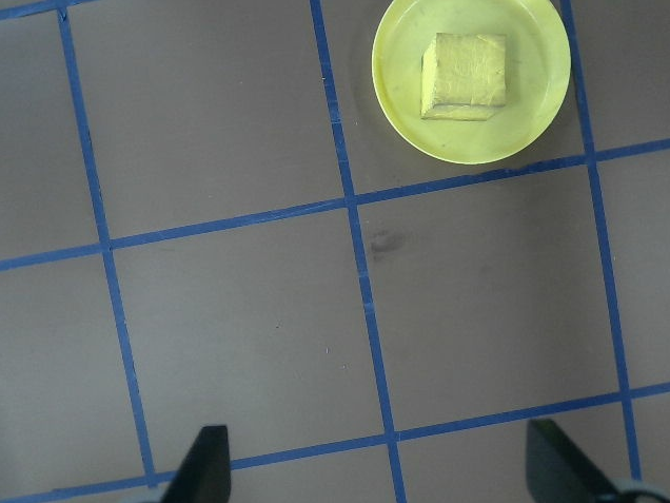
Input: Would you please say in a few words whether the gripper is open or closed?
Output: The gripper is open.
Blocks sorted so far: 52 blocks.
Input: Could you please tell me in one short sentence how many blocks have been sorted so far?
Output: So far, 52 blocks have been sorted.
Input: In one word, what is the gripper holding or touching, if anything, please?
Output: Nothing
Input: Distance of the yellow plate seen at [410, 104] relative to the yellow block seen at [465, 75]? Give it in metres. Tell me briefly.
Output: Just about 0.068 meters.
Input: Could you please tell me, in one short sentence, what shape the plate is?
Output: The plate is round.
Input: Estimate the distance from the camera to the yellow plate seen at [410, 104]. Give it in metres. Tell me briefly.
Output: Maybe 0.469 meters.
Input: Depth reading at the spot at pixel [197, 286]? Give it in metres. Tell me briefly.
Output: Around 0.482 meters.
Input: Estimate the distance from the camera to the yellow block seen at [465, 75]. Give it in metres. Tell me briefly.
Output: Estimated at 0.413 meters.
